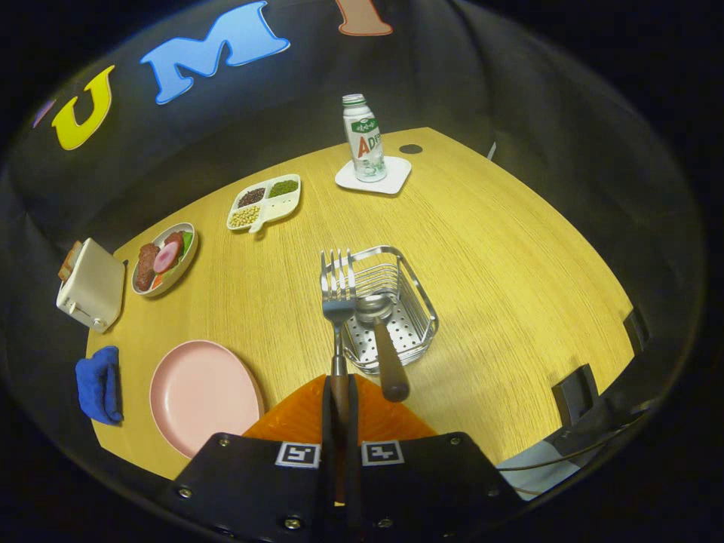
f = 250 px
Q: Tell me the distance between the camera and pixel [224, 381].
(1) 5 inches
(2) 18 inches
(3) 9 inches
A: 3
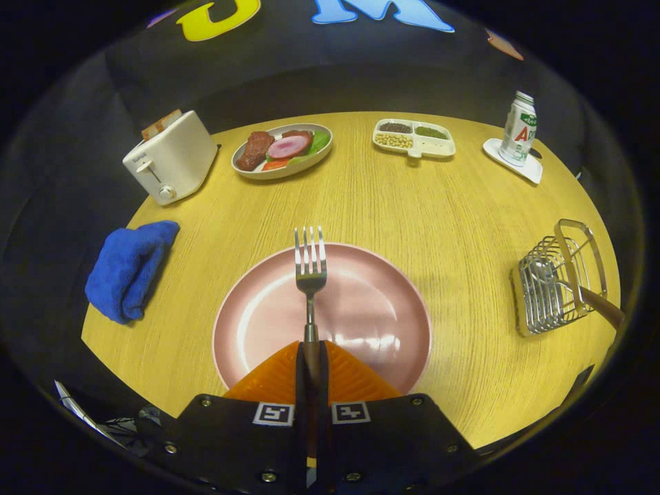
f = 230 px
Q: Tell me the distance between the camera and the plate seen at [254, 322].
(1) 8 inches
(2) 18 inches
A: 1
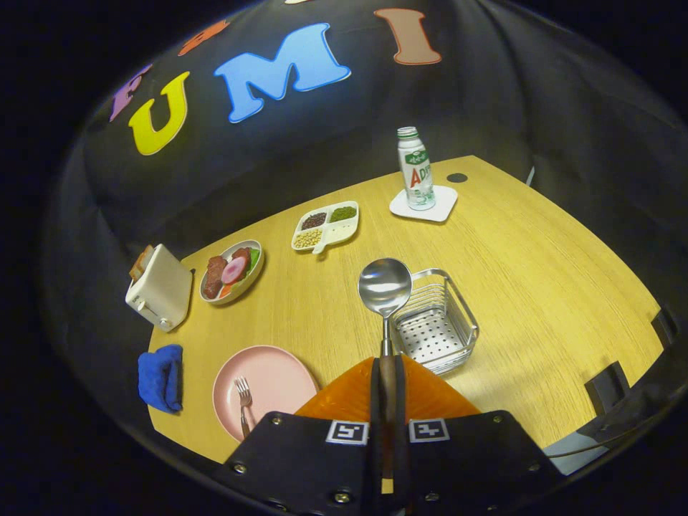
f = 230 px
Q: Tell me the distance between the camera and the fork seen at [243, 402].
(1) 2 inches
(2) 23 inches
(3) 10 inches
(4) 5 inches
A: 3
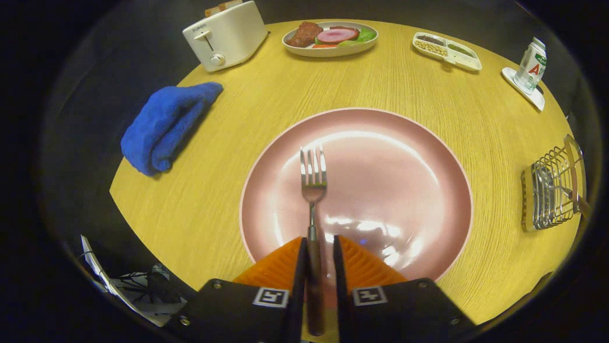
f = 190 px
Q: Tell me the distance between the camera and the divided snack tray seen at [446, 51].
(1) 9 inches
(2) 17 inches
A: 1
